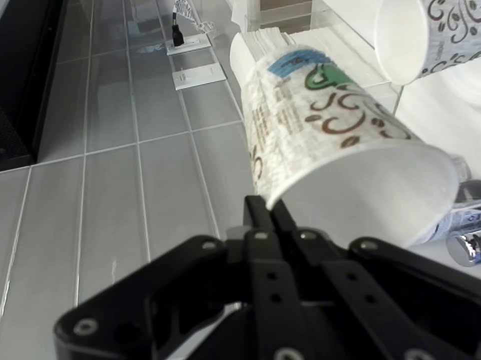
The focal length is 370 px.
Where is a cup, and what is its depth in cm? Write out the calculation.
Pixel: (364, 183)
Endpoints: (243, 88), (423, 235)
Span in the image = √((423 - 243)² + (235 - 88)²) = 232 px
True span ≈ 12.5 cm
Depth = focal length × true span / span in the image = 370 × 12.5 / 232 = 19.9 cm
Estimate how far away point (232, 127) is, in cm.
67.0
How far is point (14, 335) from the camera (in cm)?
45.5
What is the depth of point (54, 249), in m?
0.534
